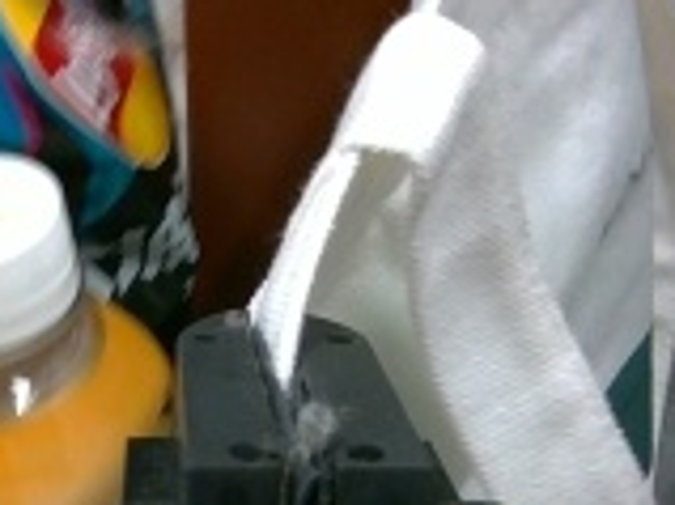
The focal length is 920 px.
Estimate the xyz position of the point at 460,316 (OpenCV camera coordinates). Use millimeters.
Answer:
(17, 9, 134)

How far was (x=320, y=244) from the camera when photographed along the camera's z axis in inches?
4.34

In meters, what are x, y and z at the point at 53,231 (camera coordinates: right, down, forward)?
(-0.043, -0.003, 0.134)

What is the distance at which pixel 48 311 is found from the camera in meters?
0.137

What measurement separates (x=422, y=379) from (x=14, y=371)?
0.062 meters

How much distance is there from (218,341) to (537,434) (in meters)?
0.058

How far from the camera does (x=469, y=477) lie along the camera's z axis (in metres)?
0.139

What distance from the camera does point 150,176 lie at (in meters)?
0.190

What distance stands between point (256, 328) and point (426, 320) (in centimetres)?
3.0

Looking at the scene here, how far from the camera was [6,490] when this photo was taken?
13.8cm

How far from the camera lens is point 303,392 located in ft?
0.307

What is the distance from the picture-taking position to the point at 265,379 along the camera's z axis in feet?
0.312

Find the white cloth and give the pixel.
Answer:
(354,214)

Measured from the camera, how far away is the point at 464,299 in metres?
0.133
